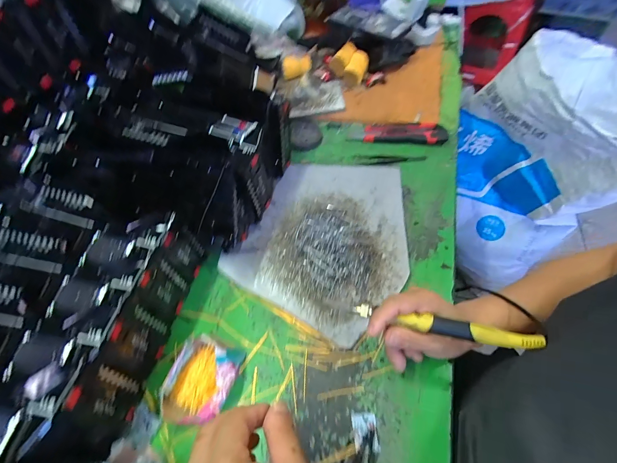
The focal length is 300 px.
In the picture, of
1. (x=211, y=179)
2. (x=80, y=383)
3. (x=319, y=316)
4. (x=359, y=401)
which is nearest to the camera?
(x=80, y=383)

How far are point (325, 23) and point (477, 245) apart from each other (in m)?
0.776

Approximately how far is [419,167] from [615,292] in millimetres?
309

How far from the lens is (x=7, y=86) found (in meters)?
0.395

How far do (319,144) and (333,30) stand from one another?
300 millimetres

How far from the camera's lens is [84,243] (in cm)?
32.3

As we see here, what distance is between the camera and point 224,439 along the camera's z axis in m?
0.189

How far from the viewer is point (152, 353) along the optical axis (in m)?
0.339

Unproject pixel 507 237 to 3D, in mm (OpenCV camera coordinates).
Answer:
(612, 19, 935)

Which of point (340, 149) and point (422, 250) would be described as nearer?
point (422, 250)

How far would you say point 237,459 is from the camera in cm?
17.6

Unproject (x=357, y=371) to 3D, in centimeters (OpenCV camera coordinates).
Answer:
(5.6, 16.0, 34.8)

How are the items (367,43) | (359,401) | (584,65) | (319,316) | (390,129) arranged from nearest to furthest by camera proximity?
(359,401), (319,316), (390,129), (367,43), (584,65)

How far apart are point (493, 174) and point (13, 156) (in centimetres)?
104.2

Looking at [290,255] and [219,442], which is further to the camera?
[290,255]

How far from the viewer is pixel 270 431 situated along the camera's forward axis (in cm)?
20.6

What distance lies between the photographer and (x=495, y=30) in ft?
6.233

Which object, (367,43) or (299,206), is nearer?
(299,206)

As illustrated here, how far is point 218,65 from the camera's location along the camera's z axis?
45.2cm

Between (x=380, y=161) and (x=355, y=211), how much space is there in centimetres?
11.6

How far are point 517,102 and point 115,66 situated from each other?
79.0 centimetres

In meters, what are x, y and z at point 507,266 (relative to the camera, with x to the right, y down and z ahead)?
(0.630, 0.110, 0.964)

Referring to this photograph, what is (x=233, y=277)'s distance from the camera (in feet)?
1.334
